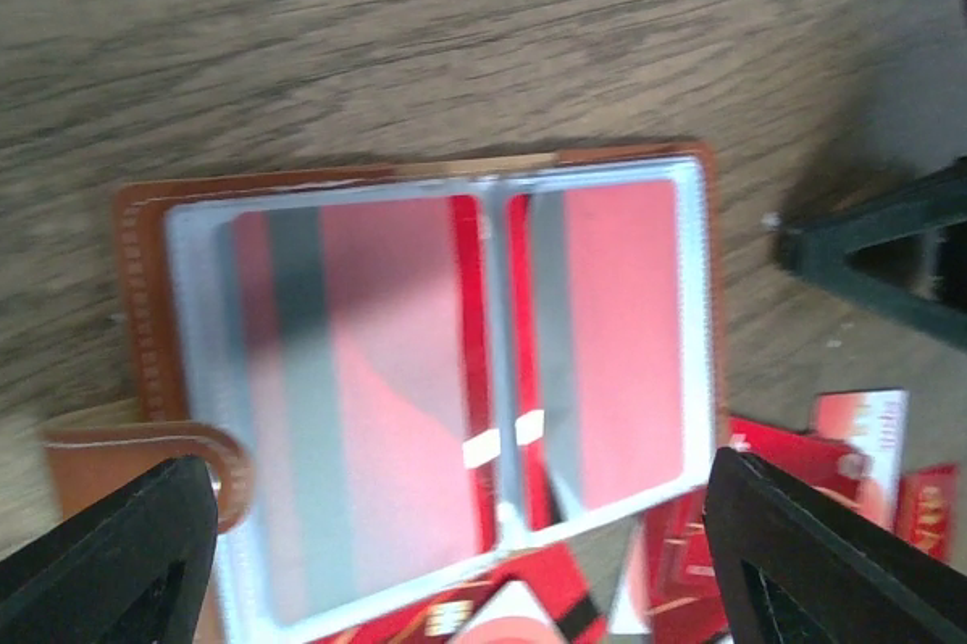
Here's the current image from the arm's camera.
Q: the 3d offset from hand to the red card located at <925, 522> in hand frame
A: Right 198 millimeters / down 140 millimeters / forward 123 millimeters.
